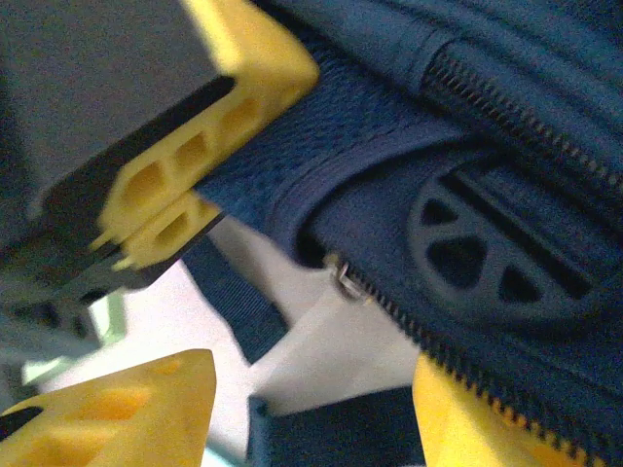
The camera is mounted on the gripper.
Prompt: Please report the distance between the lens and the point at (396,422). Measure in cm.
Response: Maybe 13.1 cm.

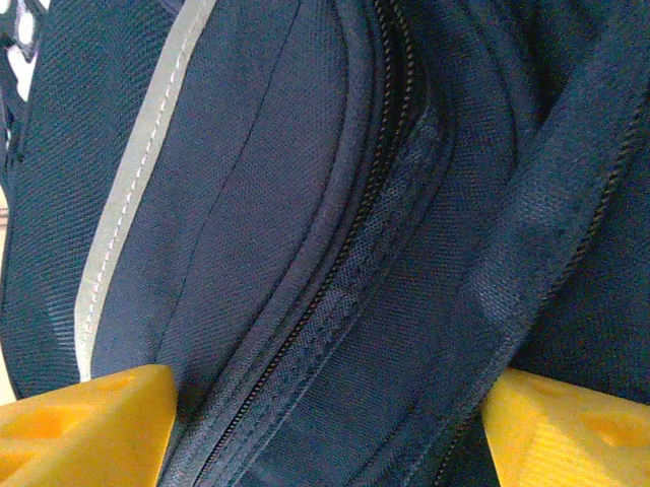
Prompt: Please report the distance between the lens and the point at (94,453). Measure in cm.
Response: Maybe 6.3 cm.

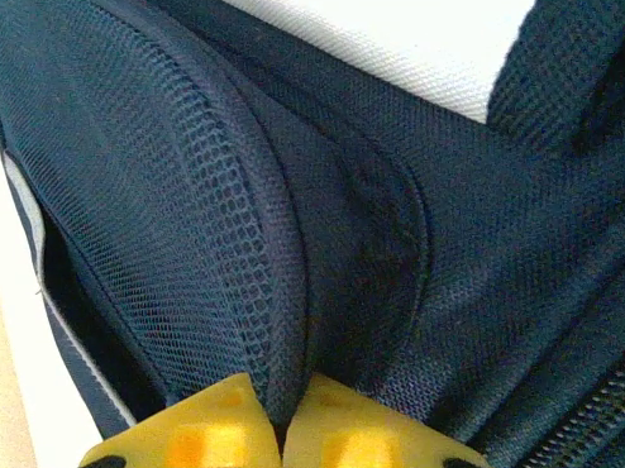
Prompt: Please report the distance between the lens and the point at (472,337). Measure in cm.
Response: Maybe 10.3 cm.

